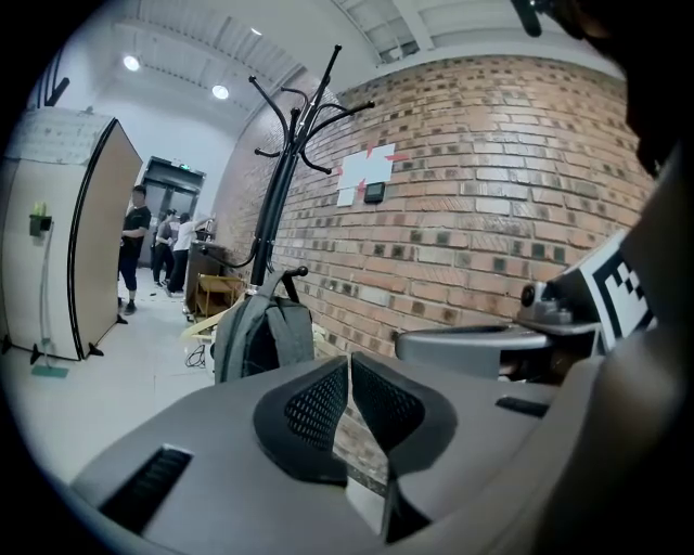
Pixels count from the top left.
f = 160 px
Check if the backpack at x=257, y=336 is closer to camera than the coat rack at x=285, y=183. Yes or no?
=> yes
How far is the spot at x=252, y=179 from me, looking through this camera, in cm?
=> Looks like 161.2 cm.
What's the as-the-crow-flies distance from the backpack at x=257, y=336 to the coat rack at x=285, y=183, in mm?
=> Best guess: 346 mm.
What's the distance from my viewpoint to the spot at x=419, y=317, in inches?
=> Somewhere near 19.6 in.
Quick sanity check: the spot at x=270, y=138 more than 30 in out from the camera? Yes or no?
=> yes
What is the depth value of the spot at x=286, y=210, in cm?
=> I'd say 103.3 cm.
